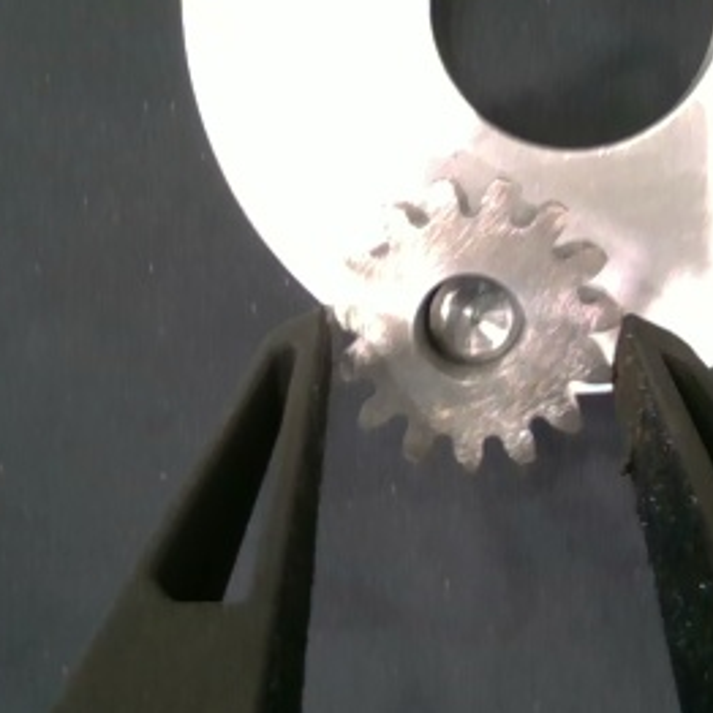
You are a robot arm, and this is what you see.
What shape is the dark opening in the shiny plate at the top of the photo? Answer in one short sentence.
The opening looks round.

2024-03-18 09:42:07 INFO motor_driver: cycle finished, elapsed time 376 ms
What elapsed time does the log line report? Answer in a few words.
376 ms

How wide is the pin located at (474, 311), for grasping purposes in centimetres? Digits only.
1.4

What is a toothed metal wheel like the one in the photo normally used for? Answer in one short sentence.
It is used to pass turning motion from one part of a machine to another.

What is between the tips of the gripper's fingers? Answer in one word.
Gear

